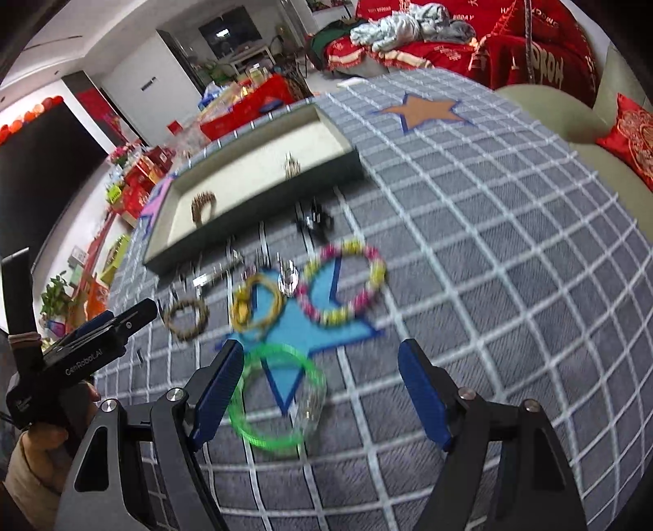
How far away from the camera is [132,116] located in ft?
9.439

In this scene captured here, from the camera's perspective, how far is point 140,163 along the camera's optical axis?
1.890 metres

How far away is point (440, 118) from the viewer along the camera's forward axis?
10.20 inches

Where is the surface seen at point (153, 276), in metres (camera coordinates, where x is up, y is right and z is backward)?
(0.004, -0.235, -0.298)

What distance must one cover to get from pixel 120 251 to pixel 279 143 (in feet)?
5.894

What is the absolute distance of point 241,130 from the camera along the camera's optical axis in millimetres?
458

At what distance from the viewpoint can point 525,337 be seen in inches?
4.68

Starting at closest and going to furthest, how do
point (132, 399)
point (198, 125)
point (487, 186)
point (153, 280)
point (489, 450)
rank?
point (489, 450) → point (487, 186) → point (132, 399) → point (153, 280) → point (198, 125)

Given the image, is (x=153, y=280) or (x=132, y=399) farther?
(x=153, y=280)

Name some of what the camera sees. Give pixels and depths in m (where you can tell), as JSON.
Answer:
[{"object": "green bangle", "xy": [278, 392]}, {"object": "beige tray", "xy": [249, 177], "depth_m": 0.321}, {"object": "brown rope bracelet", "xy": [186, 317]}, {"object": "pink-yellow bead bracelet", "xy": [343, 282]}, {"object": "black clip", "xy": [316, 219], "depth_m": 0.217}, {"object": "small tan trinket", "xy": [292, 166], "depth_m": 0.285}]

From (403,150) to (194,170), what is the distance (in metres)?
0.345

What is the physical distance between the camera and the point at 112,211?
1671mm

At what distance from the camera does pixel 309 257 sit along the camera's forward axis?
0.213 meters

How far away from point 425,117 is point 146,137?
512.7 cm

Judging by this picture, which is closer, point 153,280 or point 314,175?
point 314,175

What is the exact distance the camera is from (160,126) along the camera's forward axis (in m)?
3.269

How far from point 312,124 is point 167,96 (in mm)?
4792

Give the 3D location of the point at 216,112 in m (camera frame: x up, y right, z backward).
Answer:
(0.688, -0.427, -0.808)
